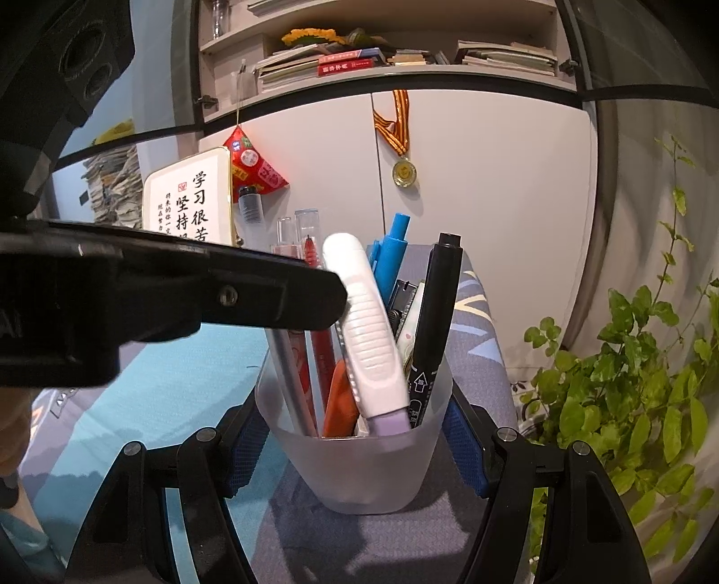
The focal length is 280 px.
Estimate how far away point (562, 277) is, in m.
0.571
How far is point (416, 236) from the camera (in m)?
0.629
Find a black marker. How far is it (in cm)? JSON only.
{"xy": [436, 315], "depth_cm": 8.9}
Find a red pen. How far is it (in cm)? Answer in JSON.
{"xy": [323, 359], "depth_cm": 10.8}
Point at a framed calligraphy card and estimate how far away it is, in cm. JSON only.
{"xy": [193, 198], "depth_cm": 37.3}
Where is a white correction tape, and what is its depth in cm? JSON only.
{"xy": [366, 324], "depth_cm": 8.7}
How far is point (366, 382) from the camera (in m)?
0.083
